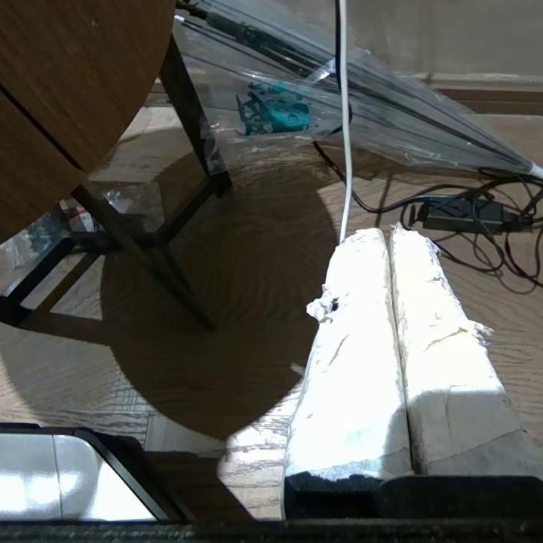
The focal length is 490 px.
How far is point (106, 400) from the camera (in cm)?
50.0
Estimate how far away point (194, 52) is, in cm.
55.7
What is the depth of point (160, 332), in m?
0.529
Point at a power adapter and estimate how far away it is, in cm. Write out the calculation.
Pixel: (451, 213)
Opposite edges: (419, 213), (522, 216)
Span in the image = √((522 - 419)² + (216 - 213)²) = 103 px
Physical span ≈ 12.3 cm
Distance = focal length · physical span / span in the image = 490 · 12.3 / 103 = 58.5 cm
